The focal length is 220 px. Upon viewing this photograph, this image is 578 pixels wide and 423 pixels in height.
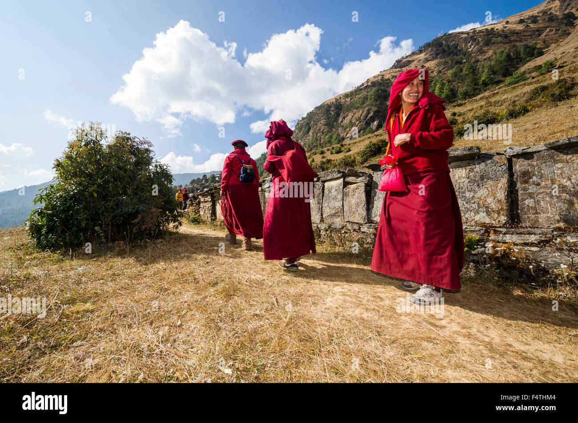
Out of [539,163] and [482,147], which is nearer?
[539,163]

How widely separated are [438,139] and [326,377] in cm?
222

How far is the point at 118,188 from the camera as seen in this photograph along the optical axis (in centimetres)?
451

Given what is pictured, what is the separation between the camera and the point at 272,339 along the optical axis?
1591mm

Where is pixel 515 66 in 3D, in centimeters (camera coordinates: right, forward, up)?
(4862, 4781, 3114)

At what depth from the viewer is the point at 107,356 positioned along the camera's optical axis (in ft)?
4.52

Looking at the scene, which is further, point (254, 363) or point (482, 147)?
point (482, 147)

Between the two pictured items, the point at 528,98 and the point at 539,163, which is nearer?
the point at 539,163

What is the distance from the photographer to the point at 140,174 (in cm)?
487

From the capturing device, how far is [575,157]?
229cm

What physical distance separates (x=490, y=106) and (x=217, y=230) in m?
33.8

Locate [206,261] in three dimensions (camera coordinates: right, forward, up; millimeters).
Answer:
(-1308, 3521, -793)

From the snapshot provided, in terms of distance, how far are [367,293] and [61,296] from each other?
10.0ft

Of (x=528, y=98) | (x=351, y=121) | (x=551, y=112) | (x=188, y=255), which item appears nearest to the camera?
(x=188, y=255)

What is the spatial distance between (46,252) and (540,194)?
702 cm

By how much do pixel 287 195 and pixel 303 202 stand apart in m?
0.29

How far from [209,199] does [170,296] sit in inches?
251

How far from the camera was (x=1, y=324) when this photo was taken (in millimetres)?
1589

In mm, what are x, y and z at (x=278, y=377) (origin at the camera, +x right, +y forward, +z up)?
(-59, 1250, -929)

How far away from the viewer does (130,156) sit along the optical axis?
485cm

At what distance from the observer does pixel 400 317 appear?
1.98 metres

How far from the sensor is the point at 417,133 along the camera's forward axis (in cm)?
223

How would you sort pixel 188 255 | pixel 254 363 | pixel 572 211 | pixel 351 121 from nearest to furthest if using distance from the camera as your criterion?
pixel 254 363 < pixel 572 211 < pixel 188 255 < pixel 351 121
